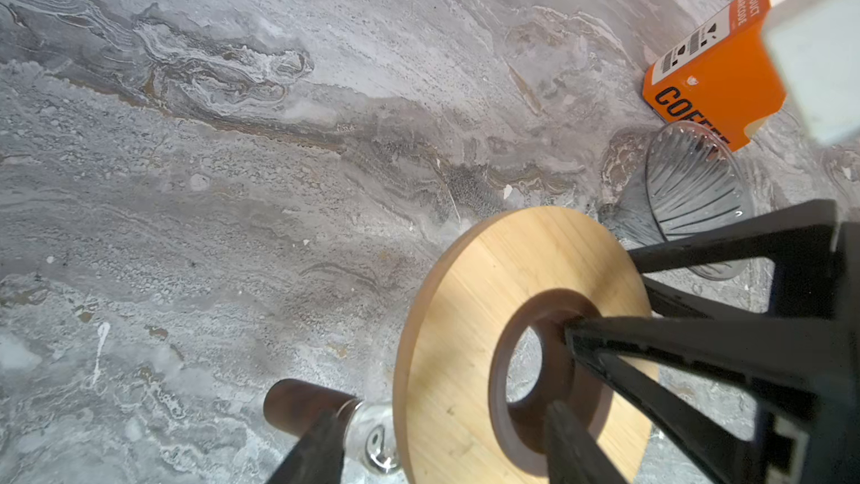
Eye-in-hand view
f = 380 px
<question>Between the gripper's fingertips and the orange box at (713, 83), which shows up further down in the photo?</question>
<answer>the gripper's fingertips</answer>
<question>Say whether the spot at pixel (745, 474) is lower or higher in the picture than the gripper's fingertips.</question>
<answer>lower</answer>
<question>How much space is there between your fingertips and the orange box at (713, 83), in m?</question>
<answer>0.395 metres</answer>
